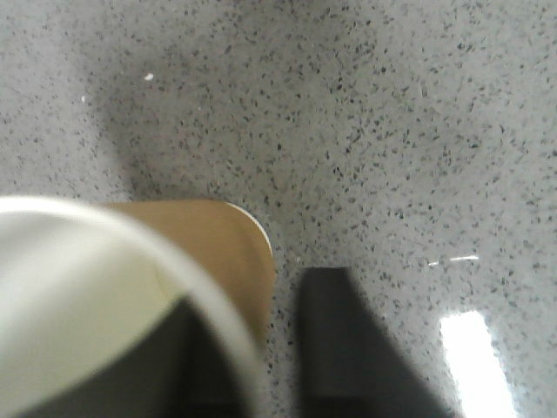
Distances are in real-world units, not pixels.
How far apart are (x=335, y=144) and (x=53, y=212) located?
12.5 cm

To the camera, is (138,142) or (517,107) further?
(138,142)

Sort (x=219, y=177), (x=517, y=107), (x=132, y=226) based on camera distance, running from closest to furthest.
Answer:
1. (x=132, y=226)
2. (x=517, y=107)
3. (x=219, y=177)

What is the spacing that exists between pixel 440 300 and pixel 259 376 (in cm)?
8.7

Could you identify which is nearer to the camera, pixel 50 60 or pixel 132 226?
pixel 132 226

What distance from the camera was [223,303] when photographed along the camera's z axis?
9.4 cm

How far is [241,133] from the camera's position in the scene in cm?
20.6

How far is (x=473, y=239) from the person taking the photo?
18.3cm

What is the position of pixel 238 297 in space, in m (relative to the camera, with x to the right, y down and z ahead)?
(-0.007, 0.025, 0.103)

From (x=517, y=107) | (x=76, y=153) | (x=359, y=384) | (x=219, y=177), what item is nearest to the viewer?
(x=359, y=384)

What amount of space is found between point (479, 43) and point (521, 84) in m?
0.024

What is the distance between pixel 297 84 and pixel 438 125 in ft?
0.210

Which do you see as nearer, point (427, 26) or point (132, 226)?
point (132, 226)

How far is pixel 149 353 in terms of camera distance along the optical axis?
0.067 metres

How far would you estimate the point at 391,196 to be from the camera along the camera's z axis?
190 mm

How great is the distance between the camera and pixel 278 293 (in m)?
0.203

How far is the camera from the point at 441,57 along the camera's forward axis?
0.602 ft

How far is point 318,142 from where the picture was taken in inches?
7.65

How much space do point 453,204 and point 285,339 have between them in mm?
97

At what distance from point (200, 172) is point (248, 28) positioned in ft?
0.237

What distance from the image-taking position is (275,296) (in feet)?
0.666

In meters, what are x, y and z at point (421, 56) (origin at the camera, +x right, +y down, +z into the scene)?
(0.066, -0.058, 0.185)

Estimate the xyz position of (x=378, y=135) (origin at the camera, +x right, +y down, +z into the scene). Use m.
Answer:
(0.049, -0.025, 0.189)
